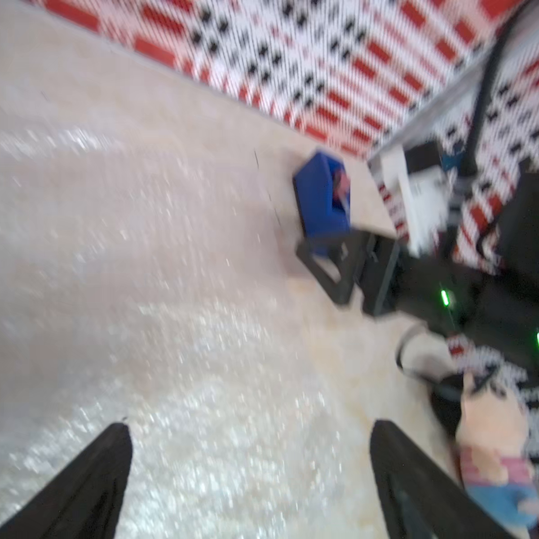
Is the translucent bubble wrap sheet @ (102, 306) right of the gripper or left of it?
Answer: left
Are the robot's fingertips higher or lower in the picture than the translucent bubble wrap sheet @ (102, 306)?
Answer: lower
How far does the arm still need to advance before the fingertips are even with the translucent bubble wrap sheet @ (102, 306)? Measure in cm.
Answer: 15.7 cm
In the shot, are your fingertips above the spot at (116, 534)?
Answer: yes
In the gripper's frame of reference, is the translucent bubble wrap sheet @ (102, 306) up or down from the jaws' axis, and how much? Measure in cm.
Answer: down by 5.9 cm
